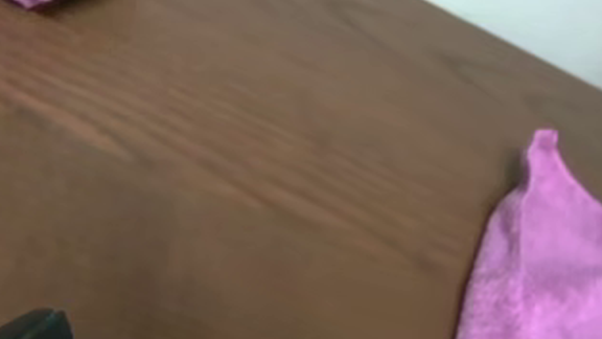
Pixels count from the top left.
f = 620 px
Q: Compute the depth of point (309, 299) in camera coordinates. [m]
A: 0.304 m from the camera.
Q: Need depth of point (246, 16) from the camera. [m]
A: Estimated at 0.450 m.
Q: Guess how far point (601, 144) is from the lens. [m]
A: Maybe 0.562 m.
